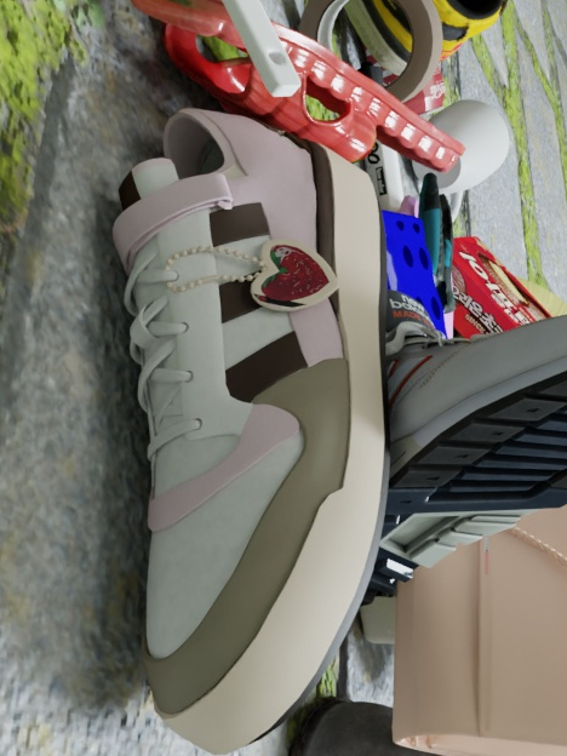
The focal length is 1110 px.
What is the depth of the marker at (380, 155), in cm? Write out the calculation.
Edges: (362, 65), (397, 211)
True size across the view ≈ 11.3 cm
Size in pixels = √((397 - 362)² + (211 - 65)²) = 150 px
Depth = focal length · true size / size in pixels = 1110 · 11.3 / 150 = 83.6 cm
